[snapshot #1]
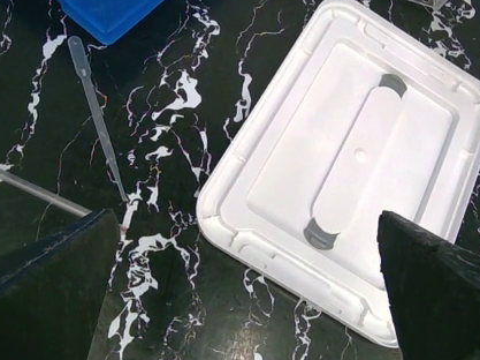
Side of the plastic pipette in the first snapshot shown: left.
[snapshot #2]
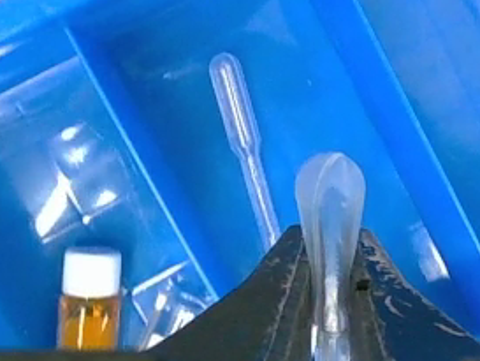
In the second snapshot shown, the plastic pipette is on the right.
